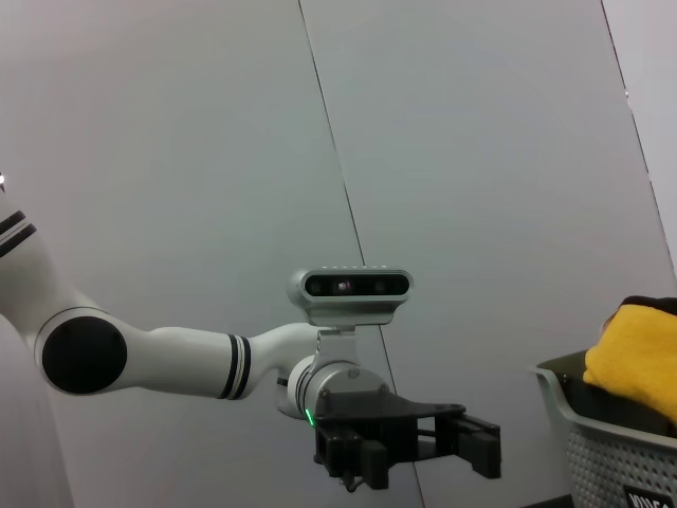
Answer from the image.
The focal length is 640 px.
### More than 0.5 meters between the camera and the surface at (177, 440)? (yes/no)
Yes

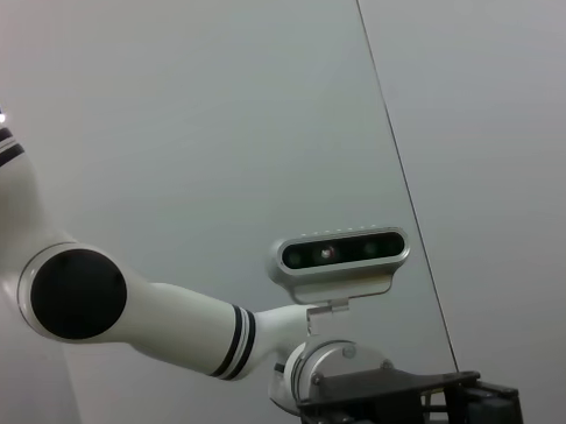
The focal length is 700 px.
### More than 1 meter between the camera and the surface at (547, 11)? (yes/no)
No

